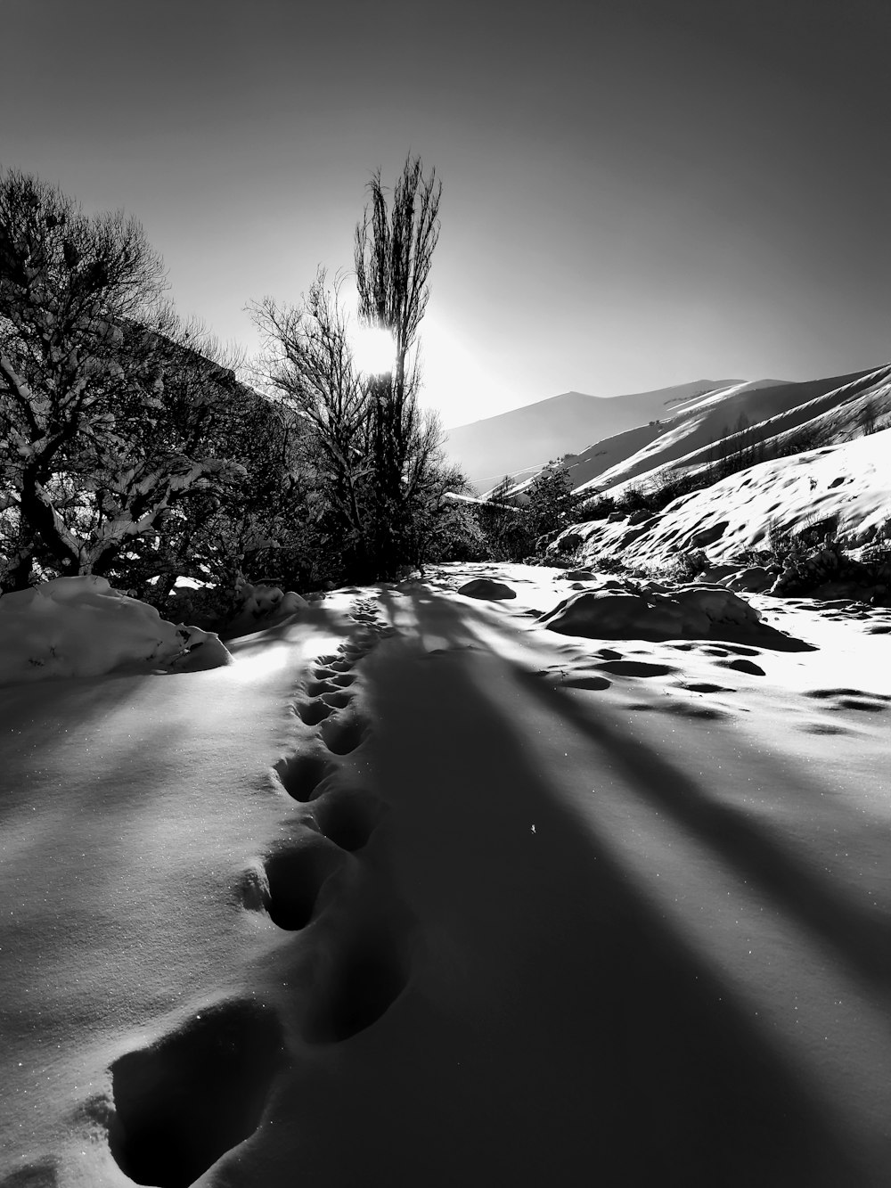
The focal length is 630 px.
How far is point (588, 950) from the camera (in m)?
2.250
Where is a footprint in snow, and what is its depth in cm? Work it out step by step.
Position in the image: (294, 880)
Edges: (269, 916), (323, 840)
Apparent span = sqrt((323 - 269)^2 + (916 - 840)^2) = 93 px
True span: about 37.9 cm
Distance = focal length * true span / apparent span = 630 * 37.9 / 93 = 256.7 cm
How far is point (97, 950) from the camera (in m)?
2.214
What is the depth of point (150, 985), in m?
2.128
